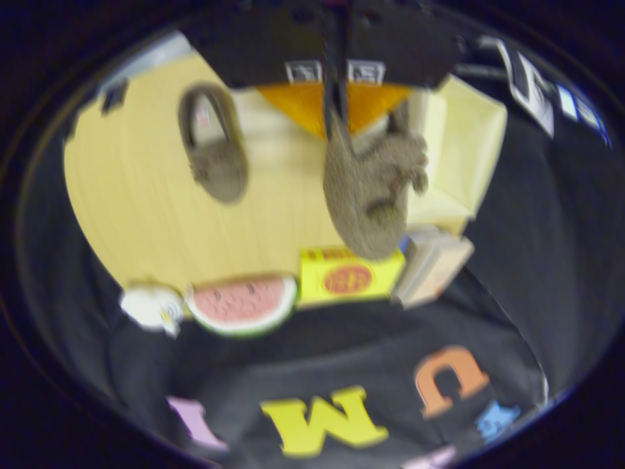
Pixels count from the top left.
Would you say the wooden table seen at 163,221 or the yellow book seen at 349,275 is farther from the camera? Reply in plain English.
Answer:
The yellow book is further away.
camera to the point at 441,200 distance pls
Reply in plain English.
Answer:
About 13.3 inches from the camera.
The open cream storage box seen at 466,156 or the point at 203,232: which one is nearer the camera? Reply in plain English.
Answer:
That would be the open cream storage box seen at 466,156.
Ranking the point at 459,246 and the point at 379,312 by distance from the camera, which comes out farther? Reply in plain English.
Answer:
I'd go with the point at 379,312.
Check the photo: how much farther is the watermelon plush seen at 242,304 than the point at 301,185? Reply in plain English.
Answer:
Approximately 3.0 inches.
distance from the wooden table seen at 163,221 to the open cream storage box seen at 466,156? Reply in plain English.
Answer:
Around 25.7 inches, point to point.
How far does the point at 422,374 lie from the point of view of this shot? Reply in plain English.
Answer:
20.6 inches from the camera.
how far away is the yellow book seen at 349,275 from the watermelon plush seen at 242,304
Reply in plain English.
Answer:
Straight line: 11.2 inches.
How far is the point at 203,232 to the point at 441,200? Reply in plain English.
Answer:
Just about 19.5 inches.
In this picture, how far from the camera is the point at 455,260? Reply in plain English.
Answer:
20.1 inches, roughly.
